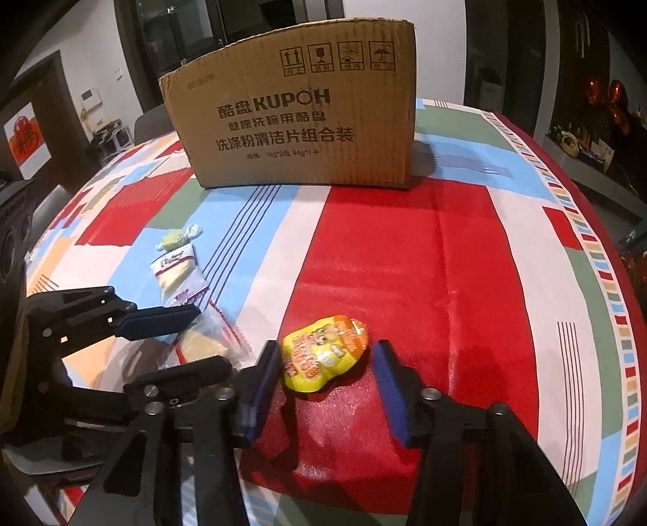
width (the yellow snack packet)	2.9 cm.
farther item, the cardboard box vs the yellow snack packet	The cardboard box.
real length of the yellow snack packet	4.4 cm.
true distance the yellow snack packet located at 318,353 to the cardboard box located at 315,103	17.5 cm.
